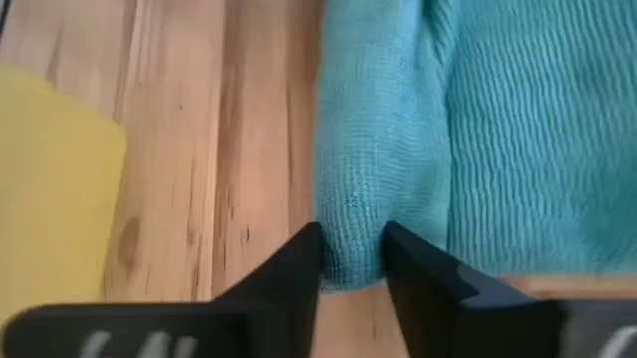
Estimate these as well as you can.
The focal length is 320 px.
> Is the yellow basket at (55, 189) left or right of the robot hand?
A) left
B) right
A)
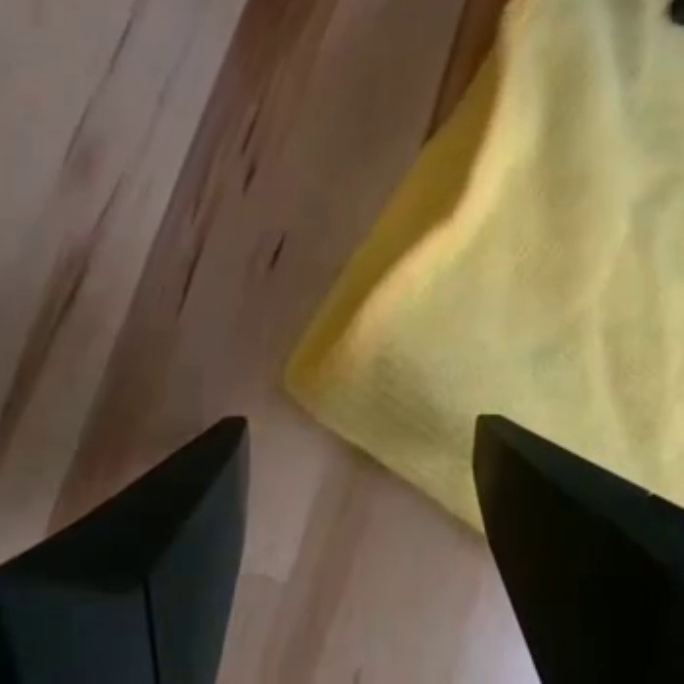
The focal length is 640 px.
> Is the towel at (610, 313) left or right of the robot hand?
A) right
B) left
A)
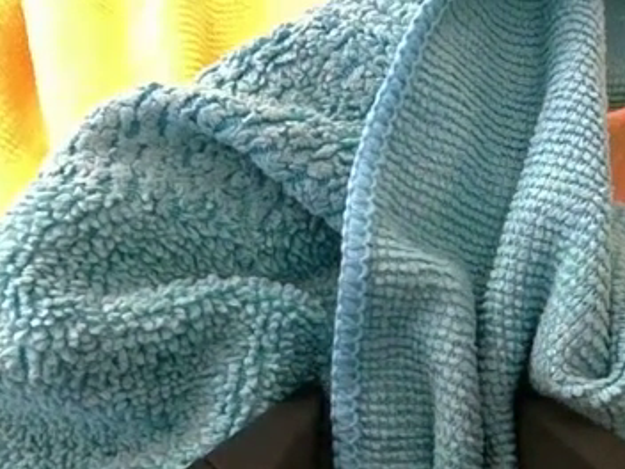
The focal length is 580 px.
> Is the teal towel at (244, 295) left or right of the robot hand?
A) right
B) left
B)
